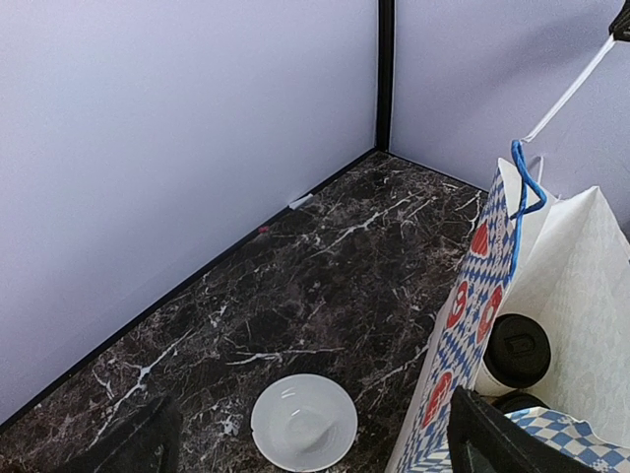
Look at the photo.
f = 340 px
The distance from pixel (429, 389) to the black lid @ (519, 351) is 4.7 inches.
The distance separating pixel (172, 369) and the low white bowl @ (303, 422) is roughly 8.3 inches.
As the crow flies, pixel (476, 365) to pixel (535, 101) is 26.5 inches.
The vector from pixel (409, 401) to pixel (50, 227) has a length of 20.9 inches.
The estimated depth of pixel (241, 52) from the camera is 19.0 inches.
